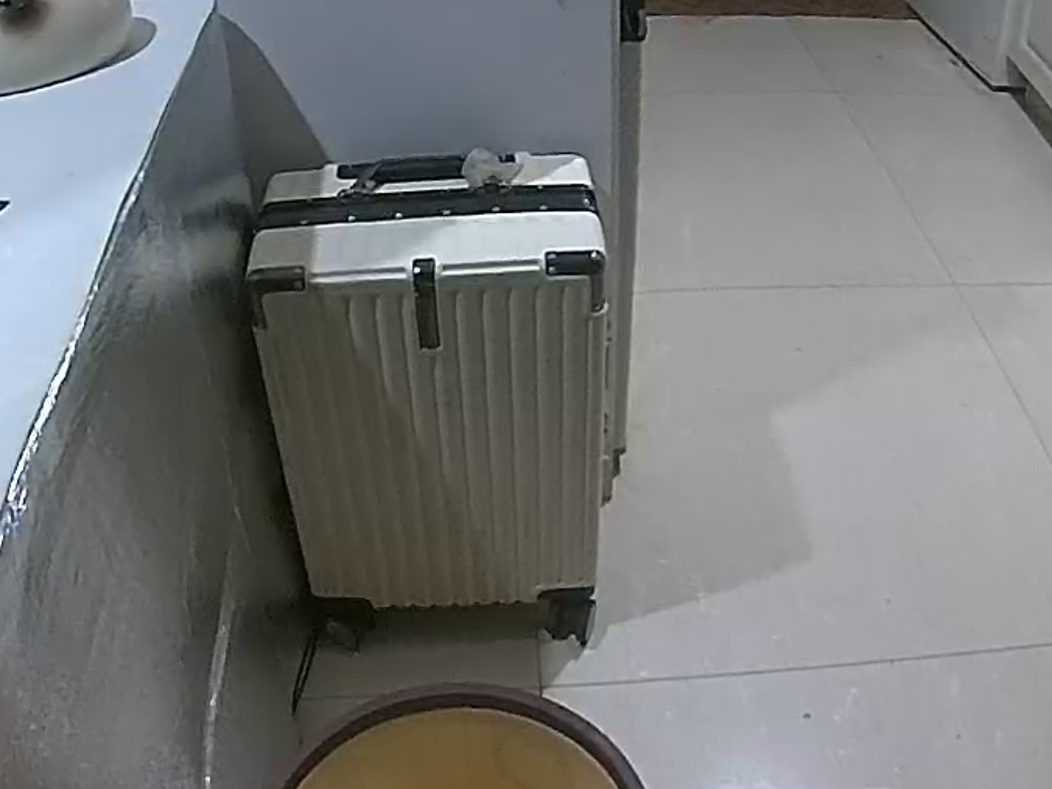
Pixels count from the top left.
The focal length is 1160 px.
<question>Looking at this image, is the ribbed cream suitcase located at (x=425, y=299) too wide for a gripper whose fingers open to 600 millimeters?</question>
<answer>No</answer>
<question>If you start at the trash bin located at (x=459, y=771) and move toward the ribbed cream suitcase located at (x=425, y=299) in the picture, do you go down or up?</question>
<answer>up</answer>
